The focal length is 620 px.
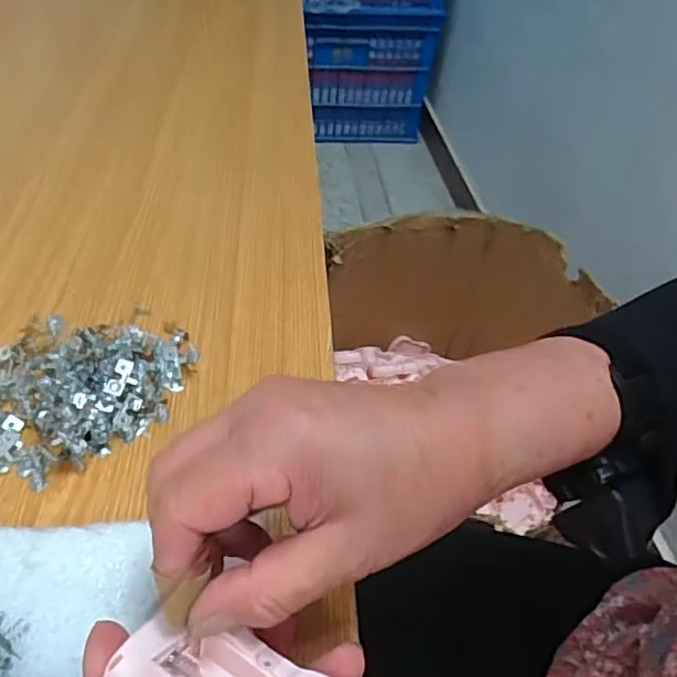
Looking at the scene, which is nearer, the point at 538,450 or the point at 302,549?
the point at 302,549

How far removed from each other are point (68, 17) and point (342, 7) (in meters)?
0.990

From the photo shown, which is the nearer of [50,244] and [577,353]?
[577,353]

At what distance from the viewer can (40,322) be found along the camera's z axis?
38.4 cm

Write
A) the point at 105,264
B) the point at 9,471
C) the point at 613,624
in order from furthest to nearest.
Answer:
the point at 105,264, the point at 613,624, the point at 9,471

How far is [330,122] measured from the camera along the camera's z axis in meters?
2.095

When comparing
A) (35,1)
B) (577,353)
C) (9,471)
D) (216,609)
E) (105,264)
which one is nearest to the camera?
(216,609)

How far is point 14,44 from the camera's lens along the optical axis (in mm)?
937

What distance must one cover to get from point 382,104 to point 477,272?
1086mm

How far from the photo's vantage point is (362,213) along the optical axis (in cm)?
193.9

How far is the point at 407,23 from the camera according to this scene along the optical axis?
181.1 cm

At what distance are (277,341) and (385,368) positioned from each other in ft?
2.493

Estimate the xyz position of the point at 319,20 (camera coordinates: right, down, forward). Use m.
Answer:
(-0.063, -0.890, 1.755)

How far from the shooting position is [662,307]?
357mm

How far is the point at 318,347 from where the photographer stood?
398 mm

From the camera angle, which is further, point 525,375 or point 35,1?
point 35,1

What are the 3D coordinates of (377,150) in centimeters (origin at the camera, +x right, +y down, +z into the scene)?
(12.3, -64.2, 215.1)

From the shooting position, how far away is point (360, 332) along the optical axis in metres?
1.245

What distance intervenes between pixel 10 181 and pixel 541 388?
0.470 m

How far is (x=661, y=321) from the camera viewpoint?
0.345 m

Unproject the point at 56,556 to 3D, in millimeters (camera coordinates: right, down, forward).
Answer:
(-129, 99, 269)

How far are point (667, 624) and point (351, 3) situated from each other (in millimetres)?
1796

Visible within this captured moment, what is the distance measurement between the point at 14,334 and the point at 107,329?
0.214 ft
